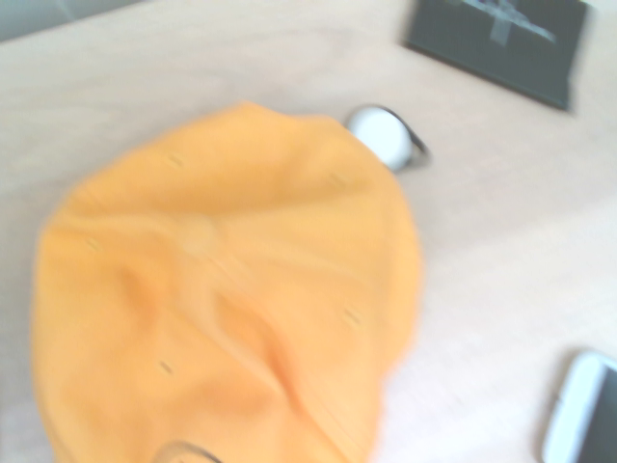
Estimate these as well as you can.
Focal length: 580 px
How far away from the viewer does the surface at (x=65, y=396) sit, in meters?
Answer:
0.230
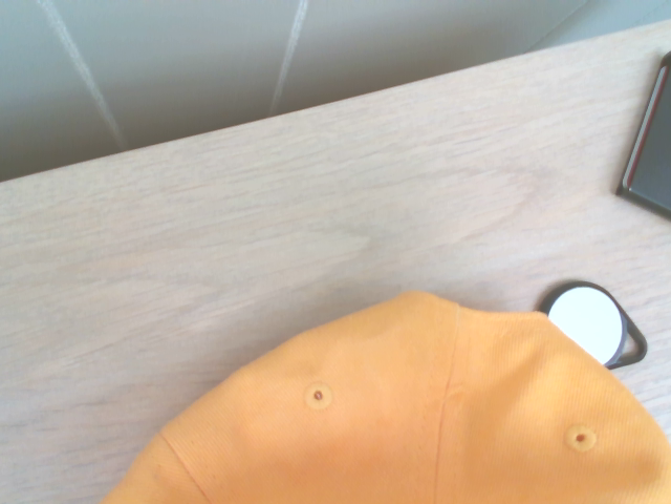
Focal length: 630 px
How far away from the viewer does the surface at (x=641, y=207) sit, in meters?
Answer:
0.245
